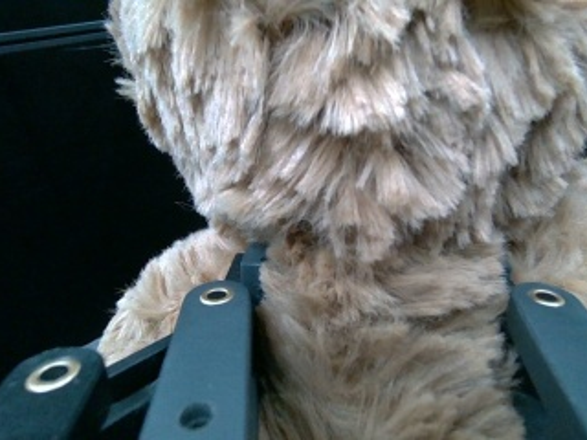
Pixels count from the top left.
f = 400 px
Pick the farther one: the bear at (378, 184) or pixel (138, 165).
Pixel (138, 165)
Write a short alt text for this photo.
A fluffy light-brown plush toy seen up close between the dark jaws of a robot gripper.
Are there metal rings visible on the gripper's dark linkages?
Yes, shiny metal rings can be seen on the gripper's dark parts.
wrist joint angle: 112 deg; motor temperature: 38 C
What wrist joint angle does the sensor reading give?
112 degrees
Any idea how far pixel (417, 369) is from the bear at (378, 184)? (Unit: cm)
3.6 cm
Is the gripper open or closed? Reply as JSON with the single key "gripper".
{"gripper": "open"}
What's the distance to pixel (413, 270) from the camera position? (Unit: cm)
7.9 cm
